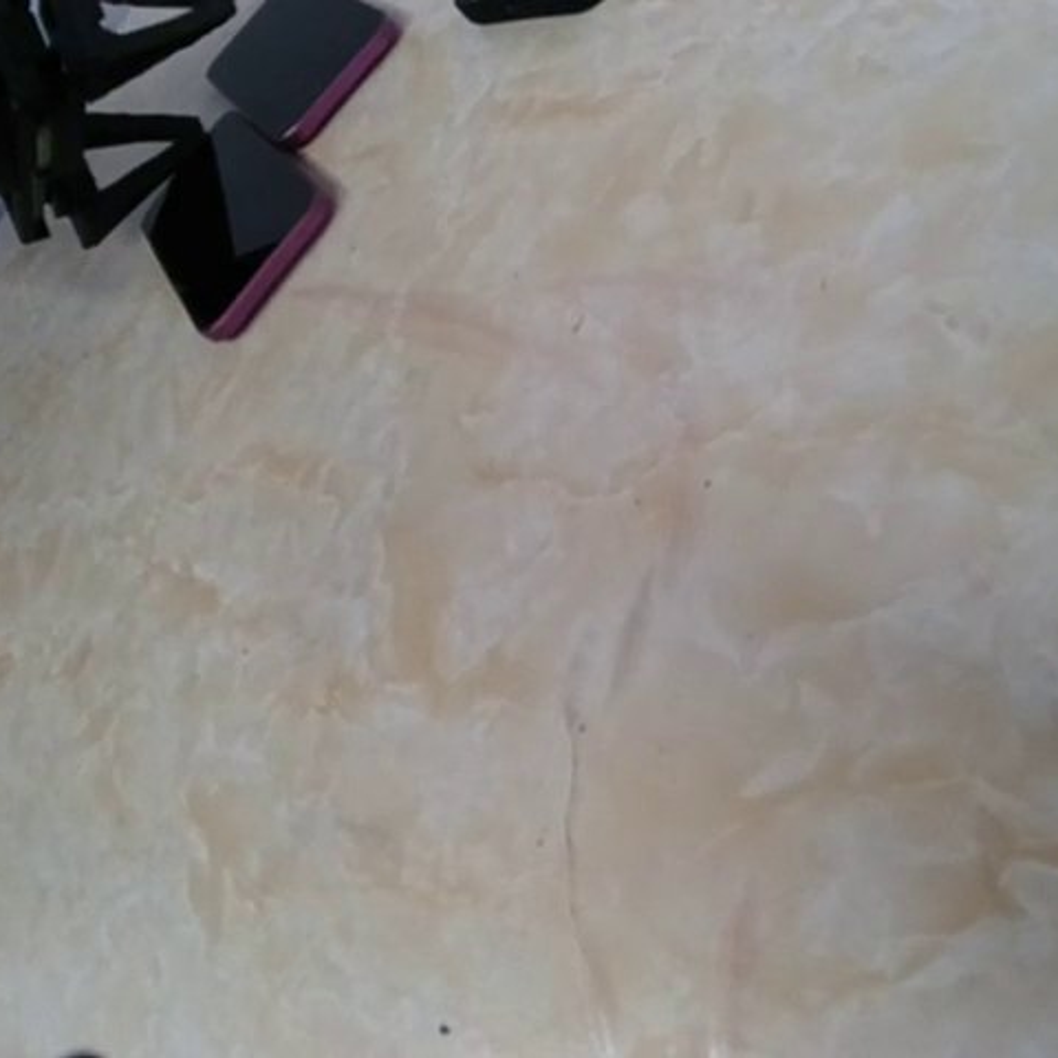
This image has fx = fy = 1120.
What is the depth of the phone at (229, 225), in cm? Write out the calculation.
Physical size ≈ 7.3 cm
Opposite edges: (176, 292), (286, 154)
Size in pixels = √((286 − 176)² + (292 − 154)²) = 176 px
Depth = focal length × physical size ÷ size in pixels = 1120 × 7.3 ÷ 176 = 46.5 cm
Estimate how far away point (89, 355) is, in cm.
49.1
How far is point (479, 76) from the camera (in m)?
0.39
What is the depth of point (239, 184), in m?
0.45
